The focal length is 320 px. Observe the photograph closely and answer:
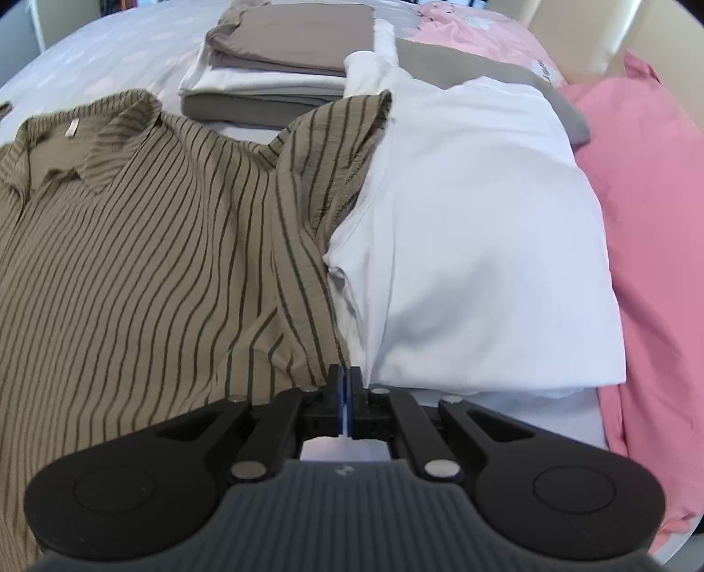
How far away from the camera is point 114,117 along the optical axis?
31.2 cm

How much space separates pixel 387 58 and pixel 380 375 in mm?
356

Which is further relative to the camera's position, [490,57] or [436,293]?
[490,57]

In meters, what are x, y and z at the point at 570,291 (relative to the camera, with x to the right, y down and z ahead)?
(0.151, -0.003, 0.187)

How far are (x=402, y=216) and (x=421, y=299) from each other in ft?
0.160

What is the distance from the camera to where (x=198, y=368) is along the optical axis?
20.1cm

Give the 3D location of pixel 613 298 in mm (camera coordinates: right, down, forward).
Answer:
(211, 2, 198)

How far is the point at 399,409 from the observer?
8.3cm

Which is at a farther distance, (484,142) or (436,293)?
(484,142)

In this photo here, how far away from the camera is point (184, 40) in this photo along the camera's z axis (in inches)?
20.03

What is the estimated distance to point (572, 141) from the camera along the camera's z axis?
306mm

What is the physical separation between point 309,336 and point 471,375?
0.096 metres

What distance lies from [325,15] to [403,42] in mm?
166

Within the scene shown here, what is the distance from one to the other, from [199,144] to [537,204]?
30.5 cm

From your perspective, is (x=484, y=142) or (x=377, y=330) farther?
(x=484, y=142)

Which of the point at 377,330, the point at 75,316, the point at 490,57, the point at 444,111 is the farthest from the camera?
the point at 490,57

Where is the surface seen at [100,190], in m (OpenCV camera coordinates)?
(-0.260, -0.112, 0.259)

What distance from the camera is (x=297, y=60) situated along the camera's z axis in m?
0.279

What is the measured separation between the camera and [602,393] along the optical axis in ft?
0.726

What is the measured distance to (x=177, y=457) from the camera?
2.10 inches

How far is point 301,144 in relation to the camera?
0.688ft

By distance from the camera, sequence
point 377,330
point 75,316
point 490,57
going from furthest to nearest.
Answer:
point 490,57
point 75,316
point 377,330

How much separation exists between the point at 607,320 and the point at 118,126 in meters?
0.522
